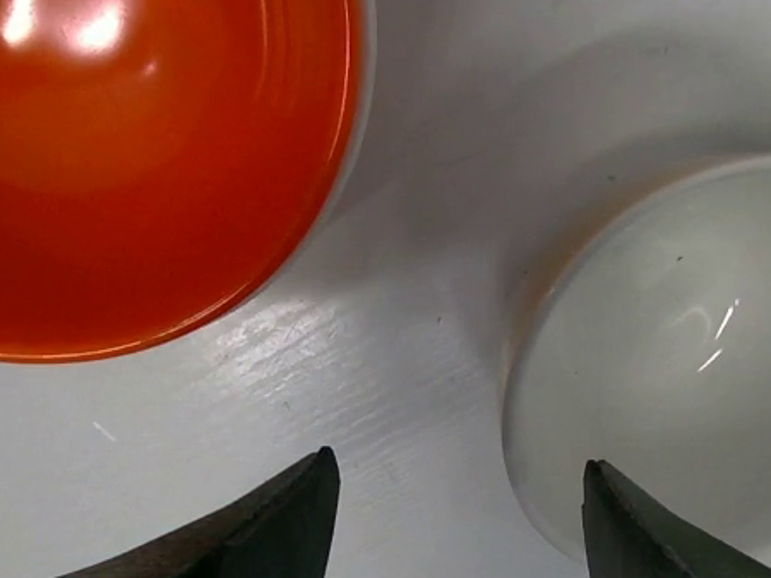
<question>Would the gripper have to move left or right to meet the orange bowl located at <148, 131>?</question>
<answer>To line up with the orange bowl located at <148, 131>, the gripper must shift left.</answer>
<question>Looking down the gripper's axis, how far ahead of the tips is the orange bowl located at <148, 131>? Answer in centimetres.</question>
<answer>In the gripper's forward direction, the gap from the tips to the orange bowl located at <148, 131> measures 4.0 centimetres.</answer>
